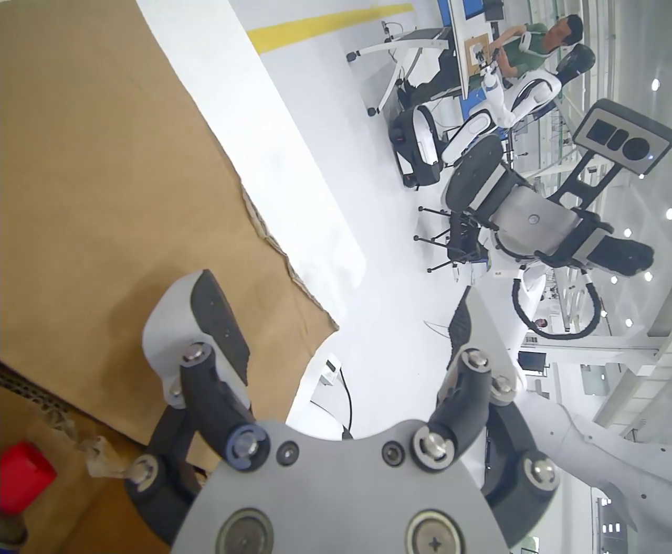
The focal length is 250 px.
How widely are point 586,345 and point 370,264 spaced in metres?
6.564

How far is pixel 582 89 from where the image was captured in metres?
5.206

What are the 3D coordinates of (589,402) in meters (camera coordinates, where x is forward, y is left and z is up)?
(5.274, -5.628, -2.871)

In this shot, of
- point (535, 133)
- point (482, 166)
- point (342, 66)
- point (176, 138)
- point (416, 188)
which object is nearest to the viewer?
point (482, 166)

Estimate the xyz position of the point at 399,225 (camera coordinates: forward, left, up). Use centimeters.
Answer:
(241.9, -54.8, 49.8)

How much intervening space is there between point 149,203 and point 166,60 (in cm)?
15.5

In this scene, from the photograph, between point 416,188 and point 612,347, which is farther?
point 612,347

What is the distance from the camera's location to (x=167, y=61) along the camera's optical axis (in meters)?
0.240

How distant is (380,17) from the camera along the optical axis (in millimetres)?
2199

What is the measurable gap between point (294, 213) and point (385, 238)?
1.851 m

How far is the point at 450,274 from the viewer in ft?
12.483

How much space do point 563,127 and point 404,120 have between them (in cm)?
665.8

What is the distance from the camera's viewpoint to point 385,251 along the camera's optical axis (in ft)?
7.107

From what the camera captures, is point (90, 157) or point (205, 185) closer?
point (90, 157)

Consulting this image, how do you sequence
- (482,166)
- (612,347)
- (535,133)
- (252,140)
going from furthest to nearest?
(535,133), (612,347), (252,140), (482,166)

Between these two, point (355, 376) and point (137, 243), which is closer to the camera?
point (137, 243)

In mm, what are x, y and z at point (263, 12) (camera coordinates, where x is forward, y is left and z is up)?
(1123, 383, 1277)

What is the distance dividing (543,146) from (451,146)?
20.355 feet

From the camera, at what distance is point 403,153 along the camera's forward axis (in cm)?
230.4

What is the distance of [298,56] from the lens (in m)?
1.318

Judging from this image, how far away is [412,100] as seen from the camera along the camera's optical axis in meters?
2.476

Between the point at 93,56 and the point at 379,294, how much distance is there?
1.956 meters

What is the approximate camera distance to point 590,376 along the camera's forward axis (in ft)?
17.717
